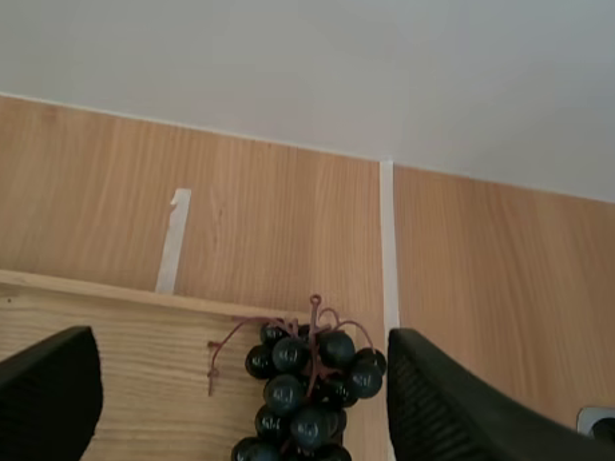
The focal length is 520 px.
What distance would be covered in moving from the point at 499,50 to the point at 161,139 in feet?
0.843

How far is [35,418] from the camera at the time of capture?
0.091 meters

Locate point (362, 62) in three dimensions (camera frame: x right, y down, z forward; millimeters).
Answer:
(37, -114, 347)

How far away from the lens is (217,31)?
0.328 meters

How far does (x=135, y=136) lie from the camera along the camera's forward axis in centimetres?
40.4

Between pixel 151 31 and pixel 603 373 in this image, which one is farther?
pixel 603 373

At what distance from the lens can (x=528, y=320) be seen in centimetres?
41.0

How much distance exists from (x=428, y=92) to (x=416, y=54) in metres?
0.040

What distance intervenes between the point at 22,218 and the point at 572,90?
0.397 m

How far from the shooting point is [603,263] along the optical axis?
0.452 meters

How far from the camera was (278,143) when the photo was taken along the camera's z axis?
0.432m

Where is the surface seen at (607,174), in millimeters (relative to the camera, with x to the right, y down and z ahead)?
(263, -50, 453)

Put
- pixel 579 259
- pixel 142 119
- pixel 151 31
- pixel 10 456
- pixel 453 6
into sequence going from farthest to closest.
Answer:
pixel 579 259, pixel 142 119, pixel 151 31, pixel 453 6, pixel 10 456

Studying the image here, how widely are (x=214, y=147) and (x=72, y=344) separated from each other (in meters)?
0.325

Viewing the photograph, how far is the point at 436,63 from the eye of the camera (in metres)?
0.345

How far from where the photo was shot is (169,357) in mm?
329

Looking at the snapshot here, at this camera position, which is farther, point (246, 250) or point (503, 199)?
point (503, 199)

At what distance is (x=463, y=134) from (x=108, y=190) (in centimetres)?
27.7

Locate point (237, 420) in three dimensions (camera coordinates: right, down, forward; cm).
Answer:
(-4.3, 11.6, 32.2)

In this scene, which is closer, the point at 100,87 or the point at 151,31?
the point at 151,31

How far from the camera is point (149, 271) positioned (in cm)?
35.9

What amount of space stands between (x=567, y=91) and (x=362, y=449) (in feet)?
0.929

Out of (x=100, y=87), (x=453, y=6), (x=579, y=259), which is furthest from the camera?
(x=579, y=259)
